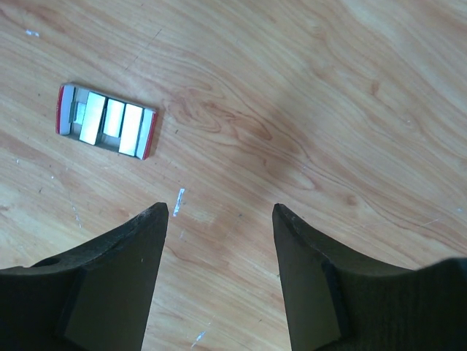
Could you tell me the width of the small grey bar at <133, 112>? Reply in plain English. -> Looks like 1.3 centimeters.
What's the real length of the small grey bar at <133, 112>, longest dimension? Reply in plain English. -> It comes to about 3.6 centimeters.
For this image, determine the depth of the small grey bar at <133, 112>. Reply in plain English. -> 20.0 centimeters, roughly.
